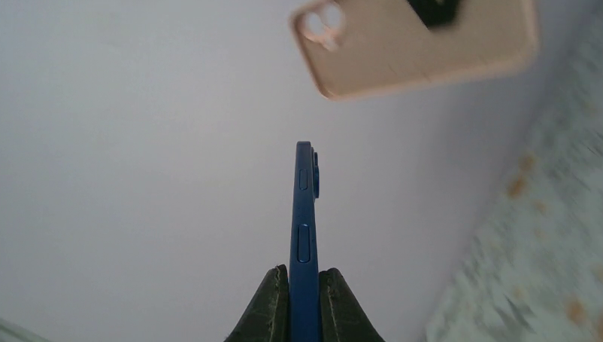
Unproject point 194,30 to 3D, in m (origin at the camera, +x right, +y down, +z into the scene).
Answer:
(-0.177, -0.231, 0.529)

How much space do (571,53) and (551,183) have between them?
0.743 feet

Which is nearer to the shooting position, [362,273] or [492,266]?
[492,266]

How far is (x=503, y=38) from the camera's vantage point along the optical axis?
6.35 inches

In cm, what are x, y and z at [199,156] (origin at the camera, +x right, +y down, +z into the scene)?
(-17.7, -2.5, 56.2)

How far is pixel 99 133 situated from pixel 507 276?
0.675 meters

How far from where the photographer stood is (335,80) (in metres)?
0.250

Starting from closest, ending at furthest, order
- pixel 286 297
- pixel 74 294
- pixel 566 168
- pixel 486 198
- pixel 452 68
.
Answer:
pixel 286 297 < pixel 452 68 < pixel 566 168 < pixel 486 198 < pixel 74 294

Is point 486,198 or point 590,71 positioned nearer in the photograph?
point 590,71

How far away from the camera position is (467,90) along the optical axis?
0.519 m

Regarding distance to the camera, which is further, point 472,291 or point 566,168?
point 472,291

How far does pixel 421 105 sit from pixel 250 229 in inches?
13.99

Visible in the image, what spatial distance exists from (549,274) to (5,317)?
0.915 m

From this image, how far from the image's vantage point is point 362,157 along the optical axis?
545mm

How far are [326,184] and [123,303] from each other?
1.471 feet

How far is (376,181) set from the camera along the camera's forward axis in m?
0.550

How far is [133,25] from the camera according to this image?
53.2cm

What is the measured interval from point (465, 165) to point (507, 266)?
16.8 cm

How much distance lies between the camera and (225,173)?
1.850 feet

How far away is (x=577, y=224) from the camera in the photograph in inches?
14.33

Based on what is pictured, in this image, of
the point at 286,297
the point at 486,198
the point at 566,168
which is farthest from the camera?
the point at 486,198

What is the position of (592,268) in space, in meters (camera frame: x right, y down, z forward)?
(0.290, 0.097, 0.327)

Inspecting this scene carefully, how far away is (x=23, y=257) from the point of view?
60.7 cm
